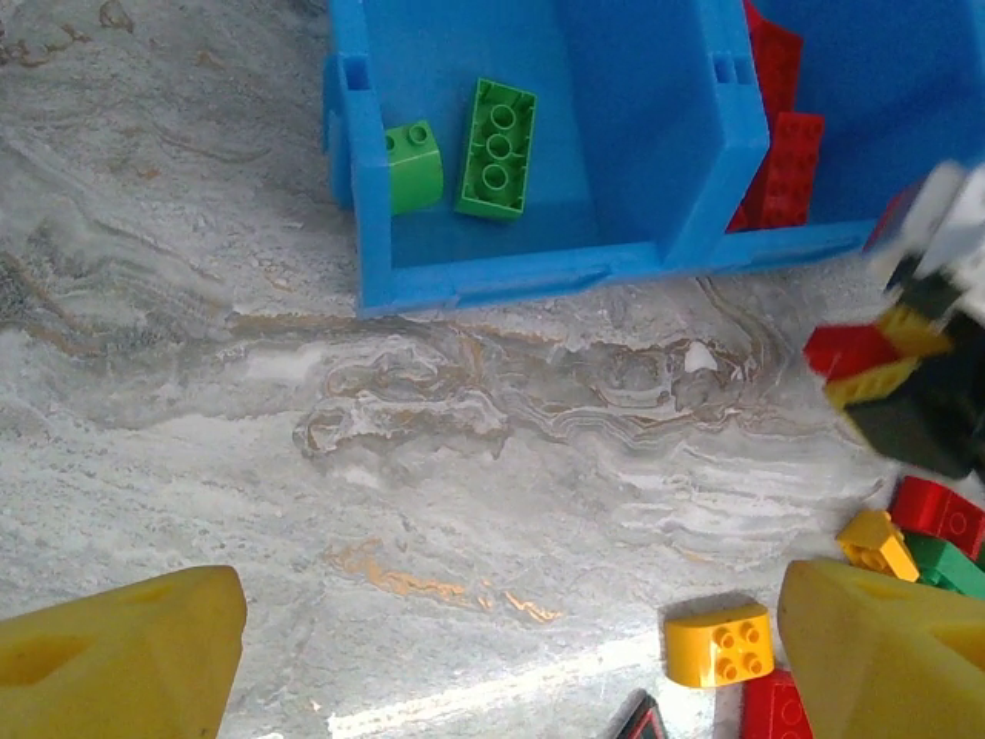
Input: If the green brick @ (500, 123) were knocked directly away from the yellow brick @ (724, 647), would it slide toward the left or right edge of the picture?
Output: left
Input: If the robot finishes with the green brick @ (500, 123) and moves on to the yellow brick @ (724, 647), is its sideways motion in the image to the right or left?
Output: right
Input: Starting a slow downward pan at the top of the picture, which would a viewer see before the other: the yellow brick @ (724, 647) or the green brick @ (500, 123)?
Output: the green brick
